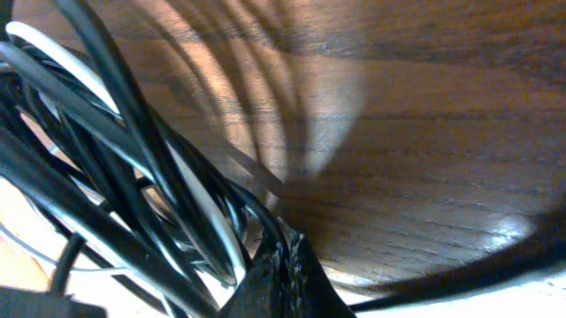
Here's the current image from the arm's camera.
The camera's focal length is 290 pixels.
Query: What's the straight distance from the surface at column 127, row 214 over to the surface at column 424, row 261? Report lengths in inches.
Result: Approximately 3.3 in.
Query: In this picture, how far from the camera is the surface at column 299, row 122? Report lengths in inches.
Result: It's about 2.8 in away.
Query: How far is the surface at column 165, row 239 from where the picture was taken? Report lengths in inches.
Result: I'd say 3.5 in.
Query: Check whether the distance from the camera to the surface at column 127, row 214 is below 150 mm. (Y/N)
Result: Y
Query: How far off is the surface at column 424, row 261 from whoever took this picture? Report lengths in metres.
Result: The camera is 0.070 m from the surface at column 424, row 261.
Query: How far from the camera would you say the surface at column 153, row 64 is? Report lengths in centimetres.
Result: Looks like 9.4 cm.
